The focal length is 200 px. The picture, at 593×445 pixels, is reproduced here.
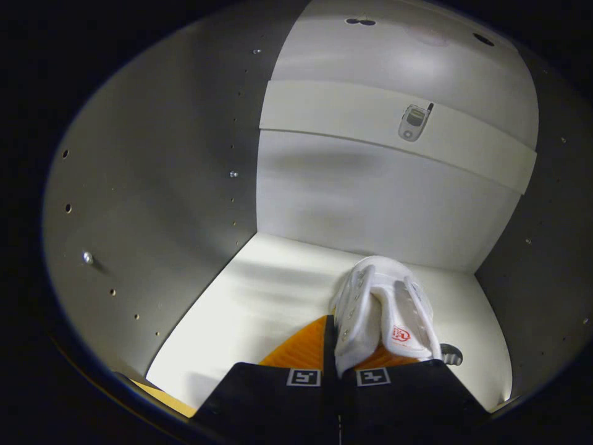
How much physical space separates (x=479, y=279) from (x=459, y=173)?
17.7 centimetres

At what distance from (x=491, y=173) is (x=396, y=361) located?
0.236 m

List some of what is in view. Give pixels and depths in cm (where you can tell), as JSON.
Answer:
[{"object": "white cabinet floor panel", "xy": [259, 290], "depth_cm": 19.3}, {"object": "shoe cabinet", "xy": [149, 204]}, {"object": "white shoe", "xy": [383, 309]}]

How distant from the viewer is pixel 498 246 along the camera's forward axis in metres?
0.164

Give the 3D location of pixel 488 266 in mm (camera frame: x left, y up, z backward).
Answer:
(-255, -67, -175)

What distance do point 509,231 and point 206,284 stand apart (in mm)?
369

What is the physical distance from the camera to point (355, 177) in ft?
0.681

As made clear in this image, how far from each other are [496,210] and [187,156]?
328 mm

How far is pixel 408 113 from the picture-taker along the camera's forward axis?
0.153 metres

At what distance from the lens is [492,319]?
12.3 cm

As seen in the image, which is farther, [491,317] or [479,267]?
[479,267]

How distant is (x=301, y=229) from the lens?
0.264 metres

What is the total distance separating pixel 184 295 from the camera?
15.6 cm

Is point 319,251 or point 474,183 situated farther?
point 319,251

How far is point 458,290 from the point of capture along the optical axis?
0.180 m

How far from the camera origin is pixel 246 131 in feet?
0.639

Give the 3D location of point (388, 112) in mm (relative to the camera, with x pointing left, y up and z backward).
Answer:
(-85, 131, -161)
